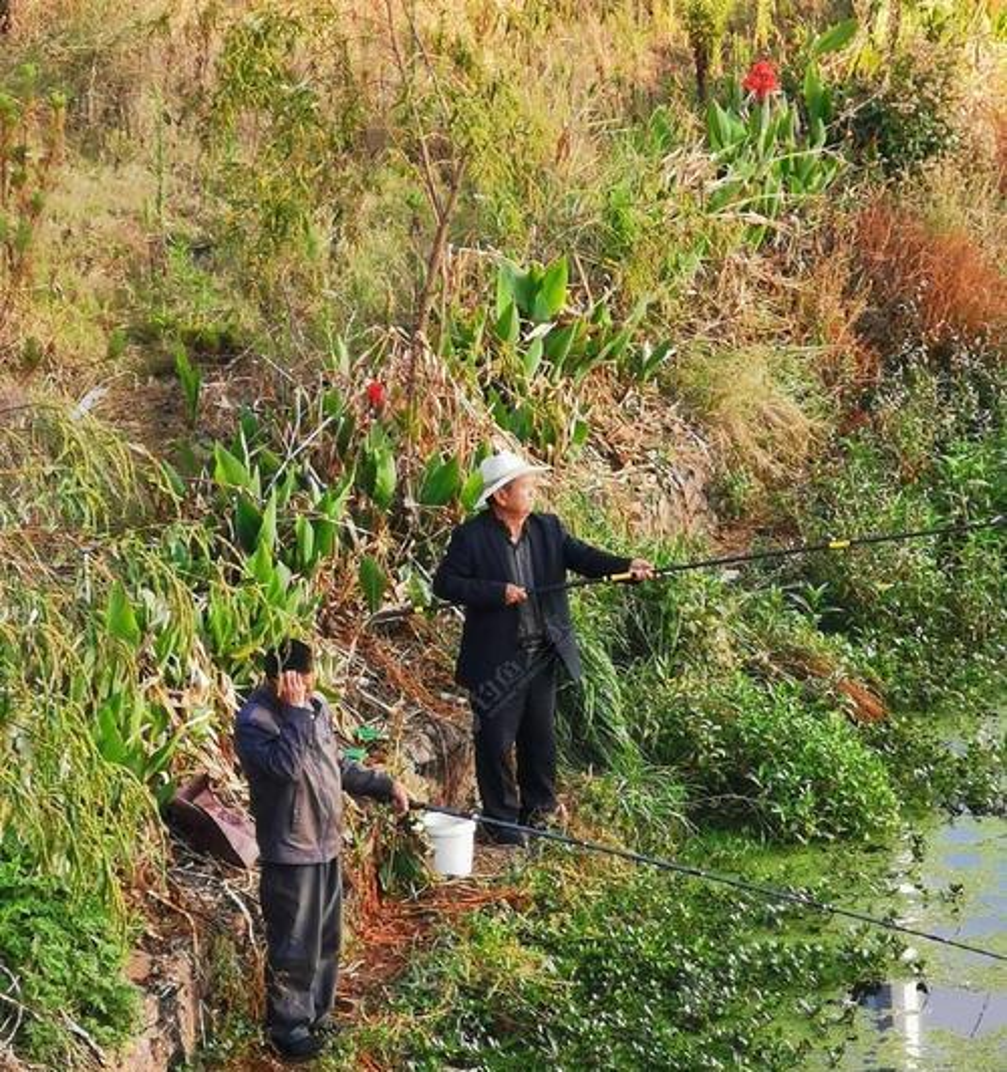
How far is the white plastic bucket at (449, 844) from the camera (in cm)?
1890.6
